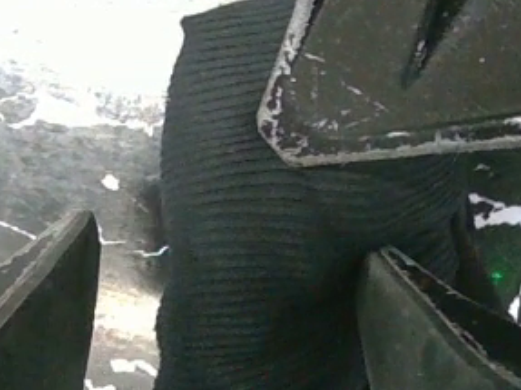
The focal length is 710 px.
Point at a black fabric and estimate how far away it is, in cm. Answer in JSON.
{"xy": [271, 240], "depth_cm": 12.6}
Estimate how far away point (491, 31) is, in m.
0.089
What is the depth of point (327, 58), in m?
0.115
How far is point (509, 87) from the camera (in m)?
0.088
